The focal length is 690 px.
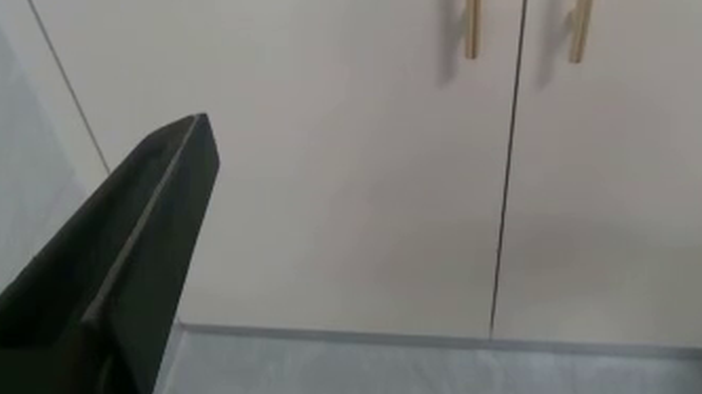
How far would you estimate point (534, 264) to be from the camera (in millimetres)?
796

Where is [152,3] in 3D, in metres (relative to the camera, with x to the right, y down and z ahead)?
(-0.164, -0.162, 0.582)

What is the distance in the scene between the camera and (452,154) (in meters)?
0.675

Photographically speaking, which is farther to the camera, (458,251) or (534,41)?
(458,251)

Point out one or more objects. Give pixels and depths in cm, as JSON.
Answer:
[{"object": "cabinet doors", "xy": [380, 93], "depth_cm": 62.6}]

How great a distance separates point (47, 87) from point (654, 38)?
0.546 m

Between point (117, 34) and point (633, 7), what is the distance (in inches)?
17.13

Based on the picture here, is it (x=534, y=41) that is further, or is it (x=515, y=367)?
(x=515, y=367)

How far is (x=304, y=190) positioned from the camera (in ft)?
2.441

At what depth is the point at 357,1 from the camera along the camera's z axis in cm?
55.5

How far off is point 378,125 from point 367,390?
423mm

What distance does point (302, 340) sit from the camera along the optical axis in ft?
3.205

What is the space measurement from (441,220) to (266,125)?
0.219 m

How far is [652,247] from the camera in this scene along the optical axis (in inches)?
29.44

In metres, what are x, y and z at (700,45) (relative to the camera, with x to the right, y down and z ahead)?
(0.294, -0.128, 0.544)

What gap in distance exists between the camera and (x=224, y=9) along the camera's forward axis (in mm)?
578

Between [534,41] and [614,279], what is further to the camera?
[614,279]

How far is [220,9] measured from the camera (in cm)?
57.8
